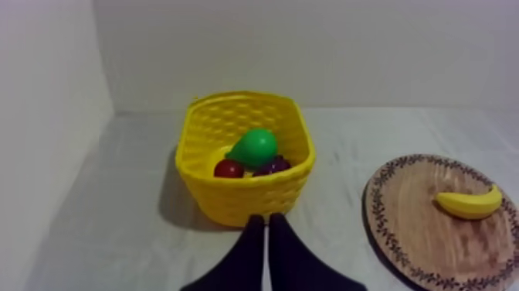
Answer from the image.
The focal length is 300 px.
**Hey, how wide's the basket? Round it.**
18 centimeters.

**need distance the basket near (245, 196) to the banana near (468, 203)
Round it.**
35 centimeters.

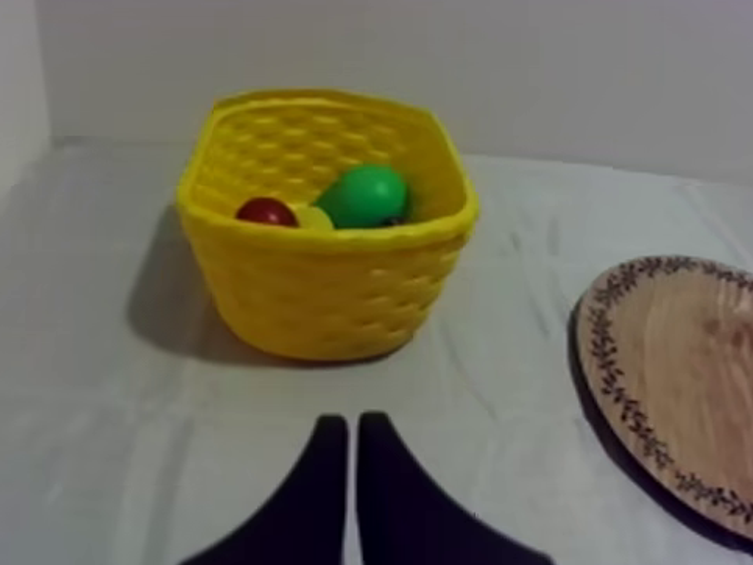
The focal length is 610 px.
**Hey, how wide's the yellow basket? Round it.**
17 centimeters.

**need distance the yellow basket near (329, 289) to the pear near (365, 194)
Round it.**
15 centimeters.

